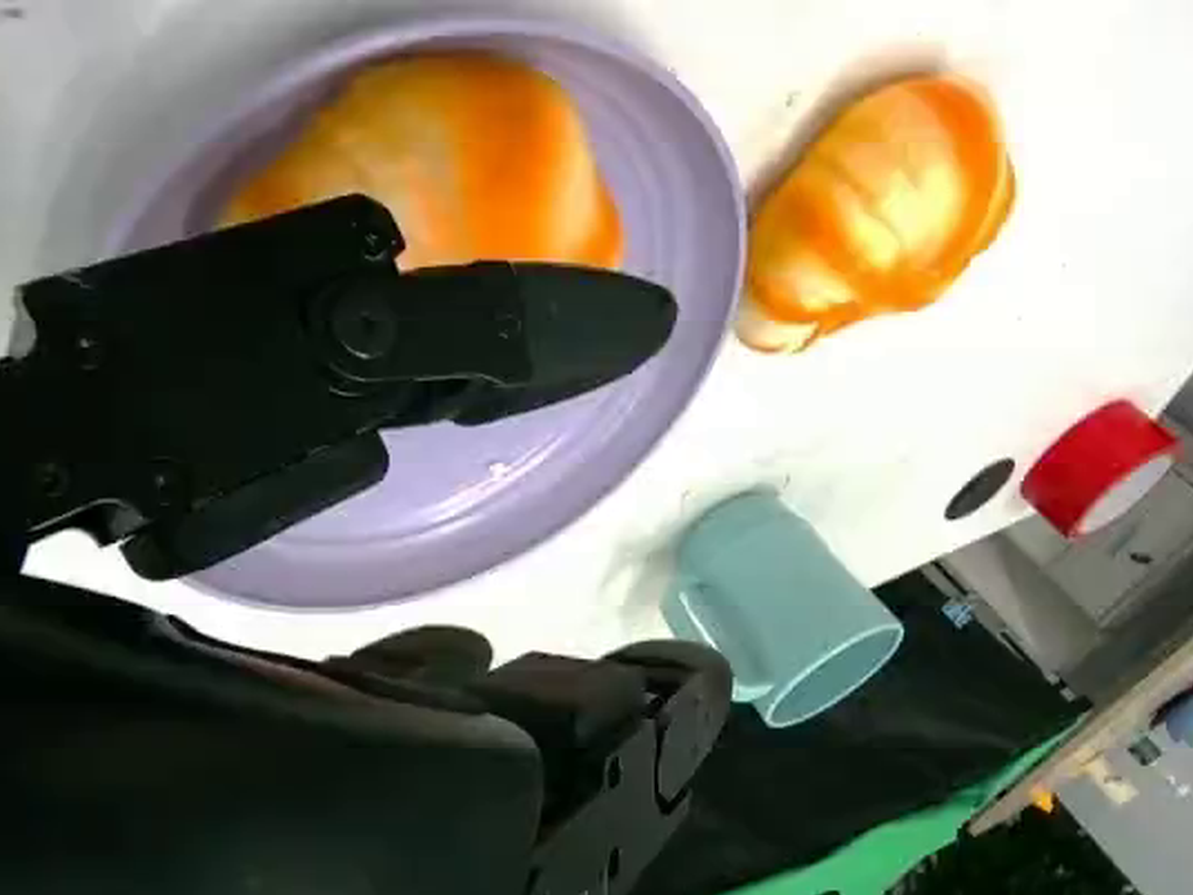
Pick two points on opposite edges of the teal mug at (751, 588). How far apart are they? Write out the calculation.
Real size ≈ 12.4 cm
Endpoints: (692, 525), (850, 694)
Size in pixels = √((850 - 692)² + (694 - 525)²) = 231 px
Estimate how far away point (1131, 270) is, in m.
0.466
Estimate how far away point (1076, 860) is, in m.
3.210
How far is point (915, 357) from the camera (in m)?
0.422
